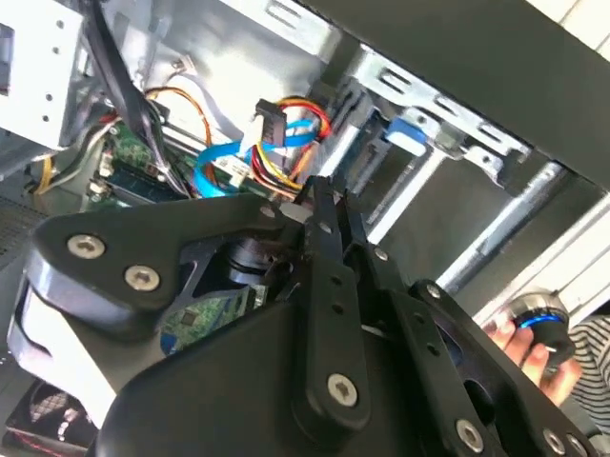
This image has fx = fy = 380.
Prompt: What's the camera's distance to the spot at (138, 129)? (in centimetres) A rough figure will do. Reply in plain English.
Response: About 24 centimeters from the camera.

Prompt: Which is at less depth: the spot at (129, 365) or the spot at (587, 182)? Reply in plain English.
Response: Going with the spot at (129, 365).

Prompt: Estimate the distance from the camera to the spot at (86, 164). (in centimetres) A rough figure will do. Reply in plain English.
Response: That's 34 centimeters.

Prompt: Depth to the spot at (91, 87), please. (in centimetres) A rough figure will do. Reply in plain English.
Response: I'd say 23 centimeters.

